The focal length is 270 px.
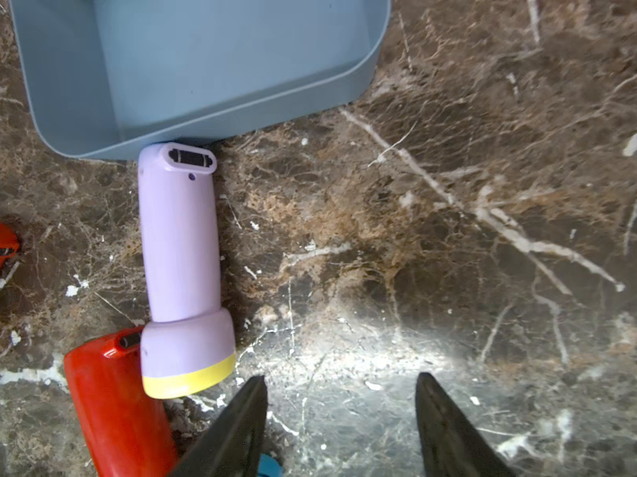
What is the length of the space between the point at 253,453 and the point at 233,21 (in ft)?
0.668

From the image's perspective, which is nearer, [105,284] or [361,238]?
[361,238]

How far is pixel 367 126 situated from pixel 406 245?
68 millimetres

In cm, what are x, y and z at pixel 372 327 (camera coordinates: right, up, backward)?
(3.3, -4.9, -15.7)

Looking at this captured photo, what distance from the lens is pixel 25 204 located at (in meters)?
0.212

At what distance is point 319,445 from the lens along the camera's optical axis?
0.169 m

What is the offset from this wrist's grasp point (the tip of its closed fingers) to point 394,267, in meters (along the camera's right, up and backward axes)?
(0.036, 0.034, -0.057)

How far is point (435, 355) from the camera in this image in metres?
0.149

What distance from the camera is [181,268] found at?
149mm

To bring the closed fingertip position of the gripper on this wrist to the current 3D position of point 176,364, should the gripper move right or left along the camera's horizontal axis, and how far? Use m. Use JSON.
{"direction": "left", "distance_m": 0.079}

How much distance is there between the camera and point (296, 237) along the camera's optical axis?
16.6 centimetres

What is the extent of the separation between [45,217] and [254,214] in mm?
159

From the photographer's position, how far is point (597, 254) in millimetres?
128

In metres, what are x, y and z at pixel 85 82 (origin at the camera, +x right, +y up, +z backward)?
(-0.140, 0.088, -0.175)

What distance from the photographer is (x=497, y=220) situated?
138 millimetres

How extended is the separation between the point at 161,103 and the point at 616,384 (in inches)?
11.95

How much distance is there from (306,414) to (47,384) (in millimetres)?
198

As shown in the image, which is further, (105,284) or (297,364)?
(105,284)

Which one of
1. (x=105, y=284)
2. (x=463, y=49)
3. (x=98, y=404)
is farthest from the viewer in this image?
(x=105, y=284)

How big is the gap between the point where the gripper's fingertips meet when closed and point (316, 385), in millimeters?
81

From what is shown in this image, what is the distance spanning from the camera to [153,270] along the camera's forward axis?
14.9cm

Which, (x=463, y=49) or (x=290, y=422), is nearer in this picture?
(x=463, y=49)

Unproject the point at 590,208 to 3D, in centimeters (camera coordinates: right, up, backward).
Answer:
(14.2, 1.4, -12.7)

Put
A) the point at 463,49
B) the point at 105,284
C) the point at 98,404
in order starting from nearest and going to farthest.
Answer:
the point at 463,49, the point at 98,404, the point at 105,284

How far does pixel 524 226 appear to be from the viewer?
13.5cm

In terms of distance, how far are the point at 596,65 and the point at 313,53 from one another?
5.87 inches

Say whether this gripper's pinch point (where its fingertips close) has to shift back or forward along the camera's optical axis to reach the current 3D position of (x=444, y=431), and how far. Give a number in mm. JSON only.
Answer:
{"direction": "back", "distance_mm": 28}
